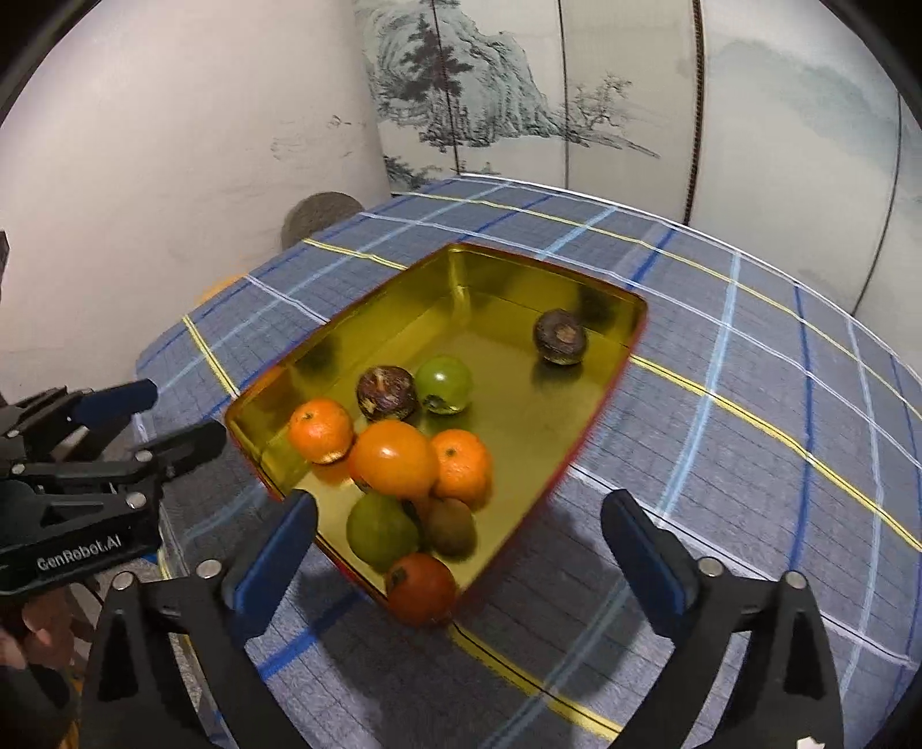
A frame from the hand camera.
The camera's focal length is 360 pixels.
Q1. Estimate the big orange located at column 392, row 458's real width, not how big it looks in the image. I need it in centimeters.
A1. about 4.0 cm

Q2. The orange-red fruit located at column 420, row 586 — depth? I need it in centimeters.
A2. about 12.8 cm

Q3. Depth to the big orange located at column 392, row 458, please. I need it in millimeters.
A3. about 149 mm

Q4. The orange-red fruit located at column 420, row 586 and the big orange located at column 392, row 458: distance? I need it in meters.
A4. about 0.056 m

